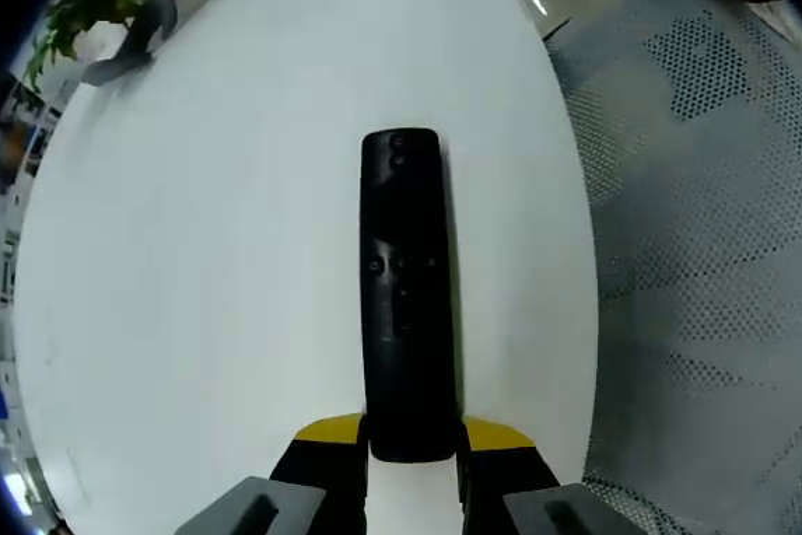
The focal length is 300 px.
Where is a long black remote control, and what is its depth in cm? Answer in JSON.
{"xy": [406, 286], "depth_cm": 11.5}
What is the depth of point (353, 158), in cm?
14.4
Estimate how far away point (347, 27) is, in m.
0.165
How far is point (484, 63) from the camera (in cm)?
15.4
